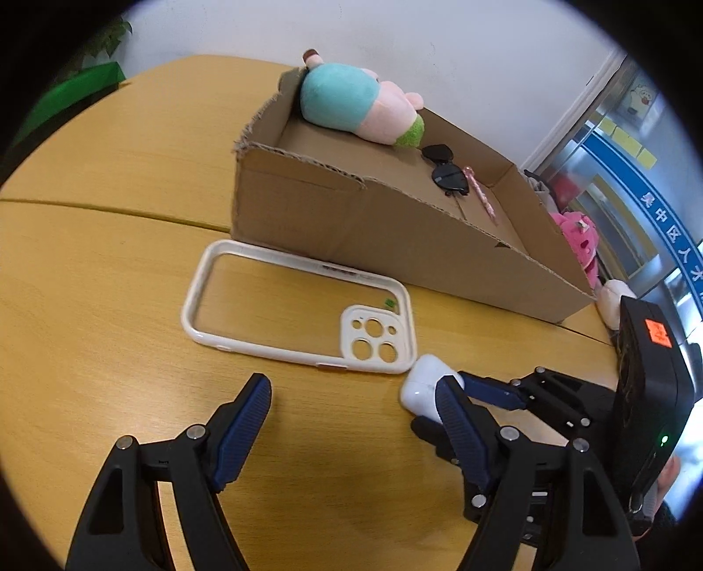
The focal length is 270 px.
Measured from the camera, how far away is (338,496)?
12.1 cm

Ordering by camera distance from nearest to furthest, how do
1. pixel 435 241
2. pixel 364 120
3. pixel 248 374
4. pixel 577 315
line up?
pixel 248 374, pixel 435 241, pixel 364 120, pixel 577 315

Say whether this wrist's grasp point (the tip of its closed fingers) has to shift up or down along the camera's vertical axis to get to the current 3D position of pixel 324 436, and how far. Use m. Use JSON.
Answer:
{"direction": "down", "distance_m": 0.039}

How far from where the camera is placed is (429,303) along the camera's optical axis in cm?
22.4

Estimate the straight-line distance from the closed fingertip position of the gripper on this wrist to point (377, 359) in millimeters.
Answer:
46

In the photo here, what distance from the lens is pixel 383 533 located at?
0.115 m

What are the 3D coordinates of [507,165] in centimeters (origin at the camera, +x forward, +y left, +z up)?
(43.5, -31.5, 28.3)

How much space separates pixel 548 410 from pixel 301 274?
0.643ft

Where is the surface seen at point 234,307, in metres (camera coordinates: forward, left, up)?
(0.154, 0.073, -0.002)

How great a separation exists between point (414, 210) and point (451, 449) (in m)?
0.137

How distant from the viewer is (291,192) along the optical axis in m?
0.130

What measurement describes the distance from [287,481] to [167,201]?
21.8 cm

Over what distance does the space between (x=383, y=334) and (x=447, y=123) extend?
1.335 feet

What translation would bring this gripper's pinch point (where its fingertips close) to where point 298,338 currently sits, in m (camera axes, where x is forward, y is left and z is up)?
(0.031, 0.033, 0.014)

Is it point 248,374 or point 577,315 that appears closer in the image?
point 248,374

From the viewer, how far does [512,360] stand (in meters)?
0.234

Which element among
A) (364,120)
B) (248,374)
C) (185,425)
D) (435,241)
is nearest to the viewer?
(185,425)

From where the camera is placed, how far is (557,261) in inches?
13.09

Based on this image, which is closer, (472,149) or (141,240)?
(141,240)

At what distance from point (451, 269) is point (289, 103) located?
9.86 inches

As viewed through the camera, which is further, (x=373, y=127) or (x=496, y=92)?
(x=496, y=92)

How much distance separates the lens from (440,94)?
0.635 m

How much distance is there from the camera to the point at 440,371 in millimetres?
167

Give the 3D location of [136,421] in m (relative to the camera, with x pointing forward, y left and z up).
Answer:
(0.097, 0.113, -0.061)

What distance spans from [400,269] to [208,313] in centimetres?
13.6

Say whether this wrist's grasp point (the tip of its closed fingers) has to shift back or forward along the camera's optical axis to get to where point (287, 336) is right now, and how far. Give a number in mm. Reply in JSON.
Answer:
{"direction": "forward", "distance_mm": 29}

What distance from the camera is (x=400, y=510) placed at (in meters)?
0.126
